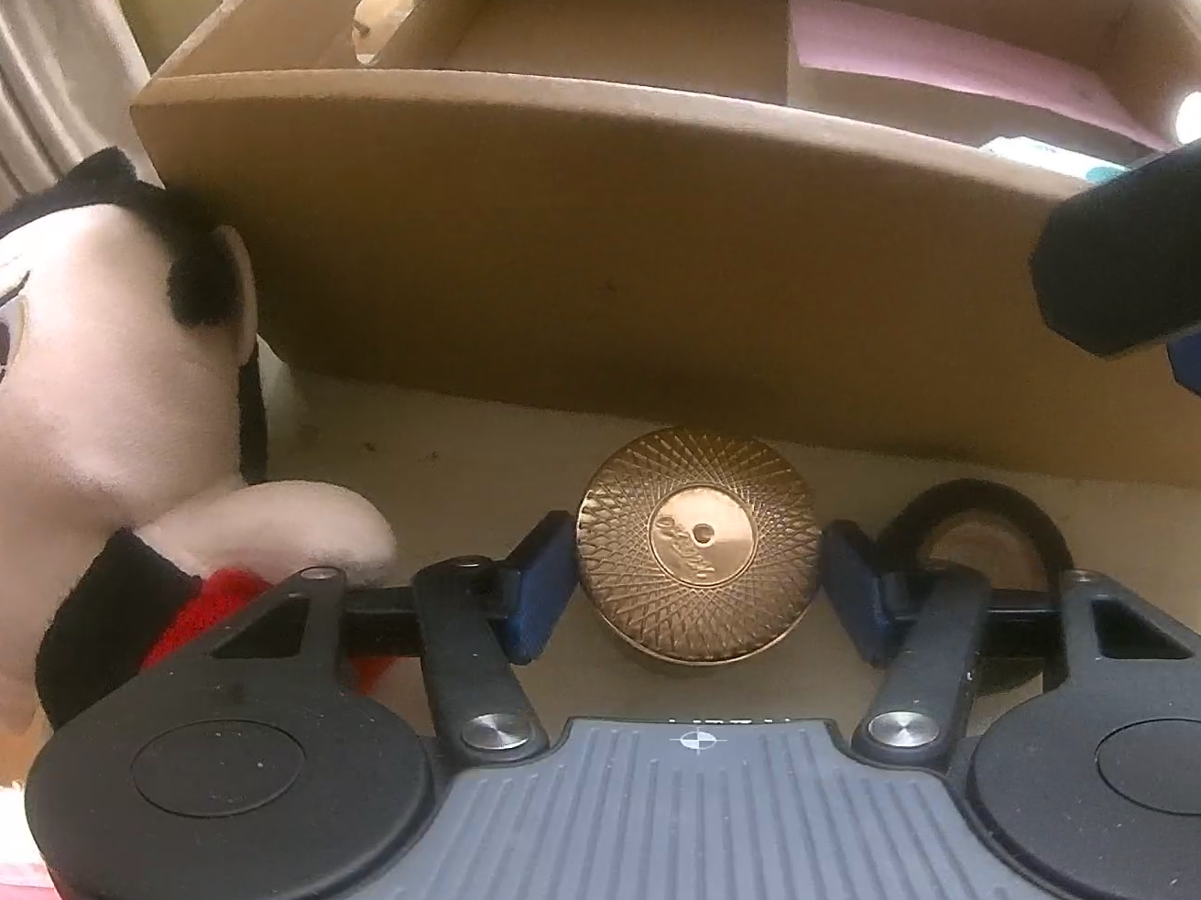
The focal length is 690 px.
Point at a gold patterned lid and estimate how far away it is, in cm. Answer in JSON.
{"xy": [696, 530], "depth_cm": 14.1}
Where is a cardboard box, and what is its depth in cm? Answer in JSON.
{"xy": [569, 191], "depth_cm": 12.2}
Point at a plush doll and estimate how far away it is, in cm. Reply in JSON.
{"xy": [121, 522], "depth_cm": 9.4}
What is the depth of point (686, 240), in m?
0.13
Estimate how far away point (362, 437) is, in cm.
19.5
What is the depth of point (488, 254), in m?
0.14
